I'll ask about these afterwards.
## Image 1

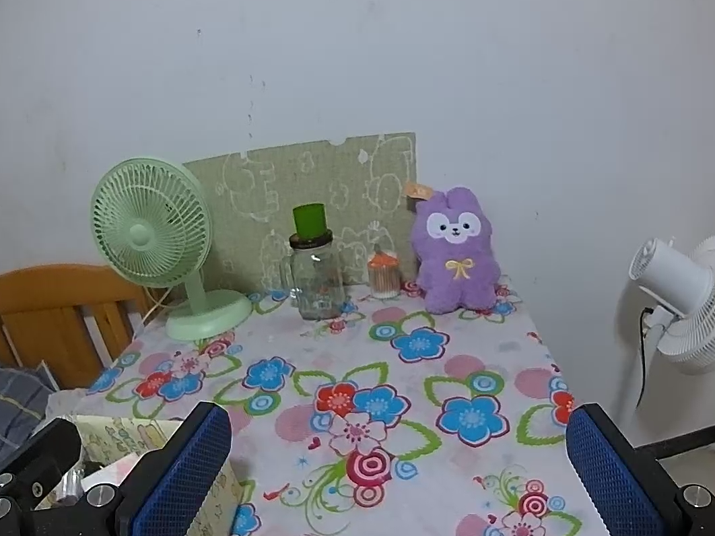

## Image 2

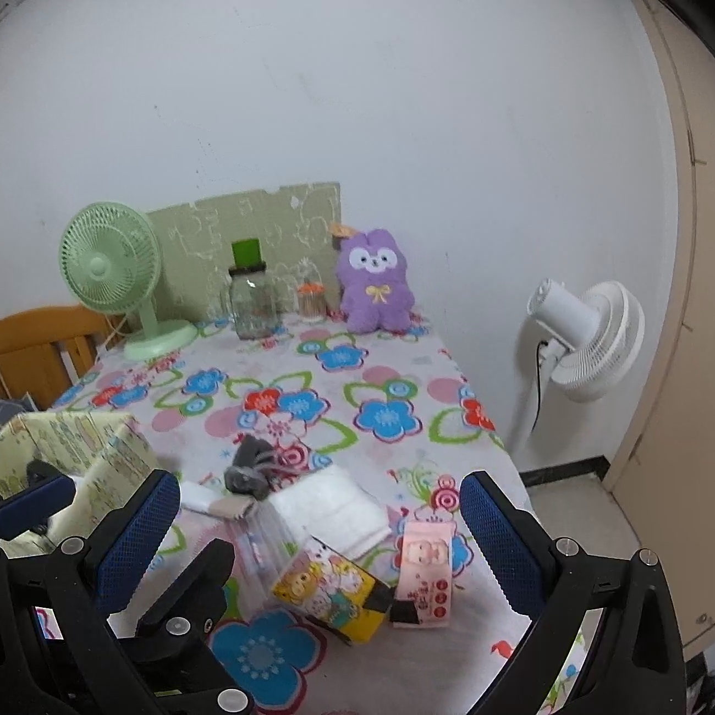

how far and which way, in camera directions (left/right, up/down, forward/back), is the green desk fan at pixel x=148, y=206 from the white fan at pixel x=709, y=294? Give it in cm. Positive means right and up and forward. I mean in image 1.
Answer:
[-92.8, +13.0, -7.9]
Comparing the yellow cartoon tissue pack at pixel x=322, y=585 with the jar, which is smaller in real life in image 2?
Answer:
yellow cartoon tissue pack
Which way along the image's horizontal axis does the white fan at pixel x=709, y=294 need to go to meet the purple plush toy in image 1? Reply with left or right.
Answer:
left
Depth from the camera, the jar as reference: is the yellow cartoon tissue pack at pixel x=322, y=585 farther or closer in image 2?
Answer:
closer
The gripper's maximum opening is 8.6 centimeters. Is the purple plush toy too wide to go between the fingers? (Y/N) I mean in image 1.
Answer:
Y
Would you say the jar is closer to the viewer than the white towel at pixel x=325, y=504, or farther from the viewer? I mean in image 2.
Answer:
farther
